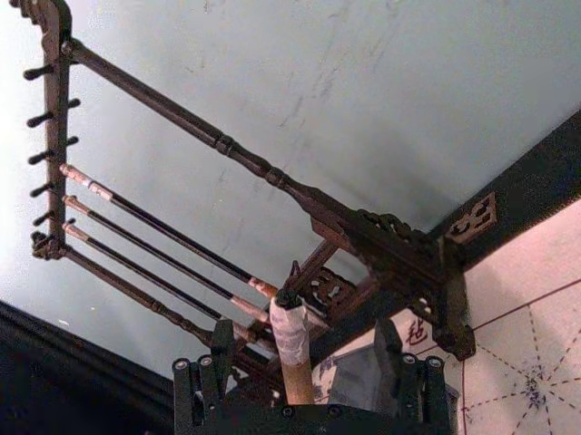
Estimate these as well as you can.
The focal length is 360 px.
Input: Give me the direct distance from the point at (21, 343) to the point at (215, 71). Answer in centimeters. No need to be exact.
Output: ~92cm
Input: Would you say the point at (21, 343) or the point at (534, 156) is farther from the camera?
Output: the point at (21, 343)
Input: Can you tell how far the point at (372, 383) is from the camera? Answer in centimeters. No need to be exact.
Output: ~19cm
